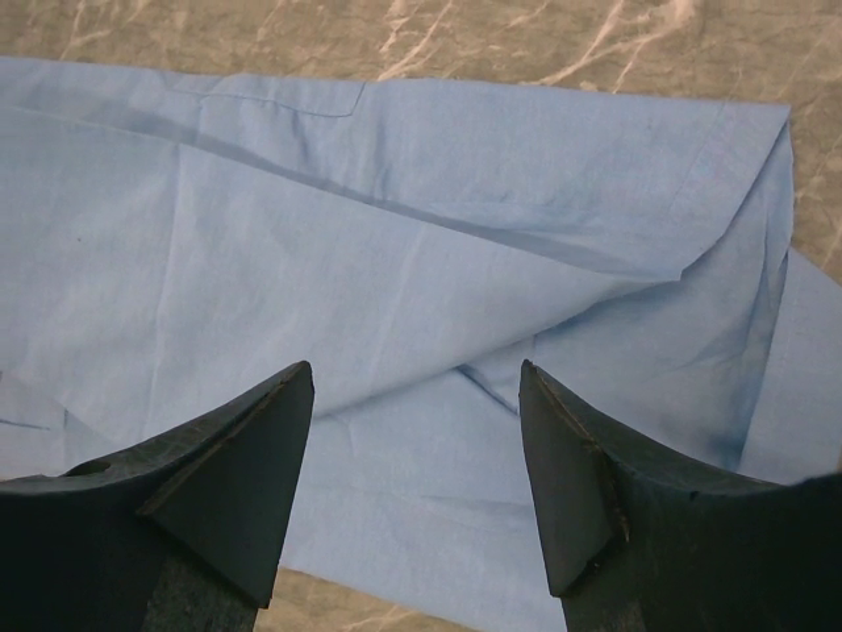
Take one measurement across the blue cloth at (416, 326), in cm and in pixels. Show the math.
Real span ≈ 27.2 cm
Edge pixels: (403, 601), (429, 81)
Span in the image = √((429 − 403)² + (601 − 81)²) = 521 px
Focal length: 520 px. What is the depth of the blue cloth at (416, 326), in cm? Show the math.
Distance from the camera = focal length × real span ÷ span in the image = 520 × 27.2 ÷ 521 = 27.1 cm
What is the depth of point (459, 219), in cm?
25.3
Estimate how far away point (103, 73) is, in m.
0.31
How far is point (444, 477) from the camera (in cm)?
27.0
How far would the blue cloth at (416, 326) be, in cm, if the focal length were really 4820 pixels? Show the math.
Distance from the camera = focal length × real span ÷ span in the image = 4820 × 27.2 ÷ 521 = 251.6 cm
